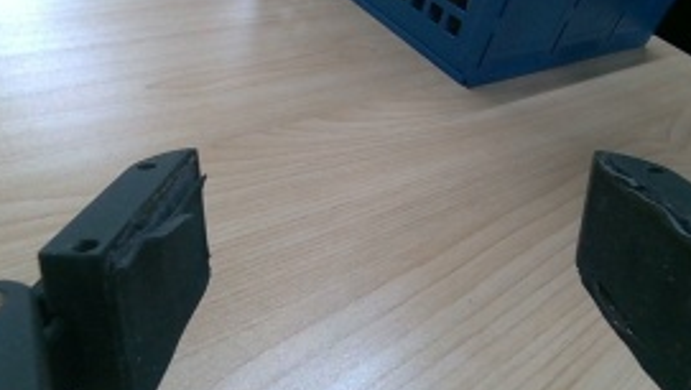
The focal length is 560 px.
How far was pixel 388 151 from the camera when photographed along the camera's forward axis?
0.291 meters

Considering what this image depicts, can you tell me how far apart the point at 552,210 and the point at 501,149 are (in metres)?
0.051

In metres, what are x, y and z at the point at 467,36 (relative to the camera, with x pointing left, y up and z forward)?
(-0.078, 0.101, 0.349)

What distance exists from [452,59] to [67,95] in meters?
0.230

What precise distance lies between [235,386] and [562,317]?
13.7cm

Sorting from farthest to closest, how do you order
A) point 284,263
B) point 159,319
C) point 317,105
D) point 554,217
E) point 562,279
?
point 317,105, point 554,217, point 562,279, point 284,263, point 159,319

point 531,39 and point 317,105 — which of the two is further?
point 531,39

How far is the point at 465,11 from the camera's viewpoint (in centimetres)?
34.6

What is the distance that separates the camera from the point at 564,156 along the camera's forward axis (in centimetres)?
32.7

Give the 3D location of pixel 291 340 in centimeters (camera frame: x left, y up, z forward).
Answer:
(1.9, -5.1, 19.7)

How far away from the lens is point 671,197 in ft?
0.277

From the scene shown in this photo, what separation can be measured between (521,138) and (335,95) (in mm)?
115

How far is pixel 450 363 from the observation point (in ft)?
0.665

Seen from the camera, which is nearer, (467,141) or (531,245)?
(531,245)

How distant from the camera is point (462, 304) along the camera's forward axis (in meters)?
0.225

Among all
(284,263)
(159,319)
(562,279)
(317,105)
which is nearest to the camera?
(159,319)

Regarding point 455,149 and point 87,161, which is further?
point 455,149

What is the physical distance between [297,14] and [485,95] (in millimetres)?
142

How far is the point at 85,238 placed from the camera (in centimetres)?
7.4

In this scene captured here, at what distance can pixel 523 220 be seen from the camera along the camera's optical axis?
0.898 ft

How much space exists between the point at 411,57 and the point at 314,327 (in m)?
0.232

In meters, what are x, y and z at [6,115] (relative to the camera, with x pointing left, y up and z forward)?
(0.151, 0.035, 0.249)

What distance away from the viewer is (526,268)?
248 mm
